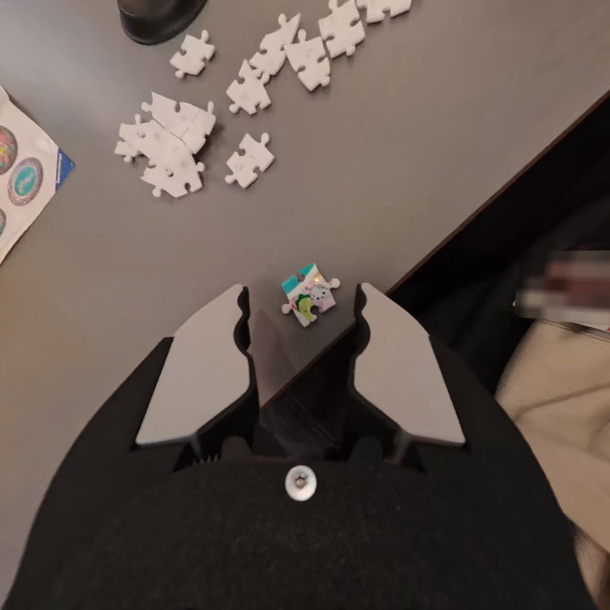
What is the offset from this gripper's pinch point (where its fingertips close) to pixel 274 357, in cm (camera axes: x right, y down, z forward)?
(-1.8, 4.2, 1.4)

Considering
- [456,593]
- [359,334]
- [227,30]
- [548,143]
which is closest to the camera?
[456,593]

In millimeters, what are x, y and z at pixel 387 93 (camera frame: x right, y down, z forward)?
(50, -128, 155)

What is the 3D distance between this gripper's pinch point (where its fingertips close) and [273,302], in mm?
27

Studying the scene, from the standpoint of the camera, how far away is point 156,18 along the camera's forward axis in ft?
0.647

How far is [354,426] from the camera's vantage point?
75mm

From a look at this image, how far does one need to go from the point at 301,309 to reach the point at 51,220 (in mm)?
234

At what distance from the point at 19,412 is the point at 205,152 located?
0.252 meters

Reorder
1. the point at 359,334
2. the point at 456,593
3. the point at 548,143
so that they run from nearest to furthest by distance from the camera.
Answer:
1. the point at 456,593
2. the point at 359,334
3. the point at 548,143

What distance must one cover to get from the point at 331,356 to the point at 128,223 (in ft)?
0.601

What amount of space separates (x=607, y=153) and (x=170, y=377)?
0.938 ft

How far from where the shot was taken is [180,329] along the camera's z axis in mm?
94

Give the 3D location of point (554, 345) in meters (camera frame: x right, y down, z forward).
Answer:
(0.144, 0.023, 0.147)

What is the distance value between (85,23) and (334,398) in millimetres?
387

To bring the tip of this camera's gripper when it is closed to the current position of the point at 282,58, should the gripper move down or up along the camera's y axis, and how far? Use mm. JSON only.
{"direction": "up", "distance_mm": 158}

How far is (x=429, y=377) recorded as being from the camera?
7.5 centimetres

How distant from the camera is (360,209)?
153 millimetres

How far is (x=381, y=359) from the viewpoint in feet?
0.266

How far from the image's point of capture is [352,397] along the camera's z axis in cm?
7.1

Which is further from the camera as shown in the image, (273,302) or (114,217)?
(114,217)

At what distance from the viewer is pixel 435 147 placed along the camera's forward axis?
14.5 cm

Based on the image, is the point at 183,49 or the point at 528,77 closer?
the point at 528,77

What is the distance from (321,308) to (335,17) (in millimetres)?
190

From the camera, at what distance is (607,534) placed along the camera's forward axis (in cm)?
10.6

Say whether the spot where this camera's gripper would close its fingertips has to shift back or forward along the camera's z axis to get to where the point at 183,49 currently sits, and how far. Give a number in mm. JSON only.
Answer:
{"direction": "forward", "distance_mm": 52}

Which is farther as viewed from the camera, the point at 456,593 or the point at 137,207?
the point at 137,207

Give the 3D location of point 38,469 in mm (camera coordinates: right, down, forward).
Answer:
(-202, 125, 194)
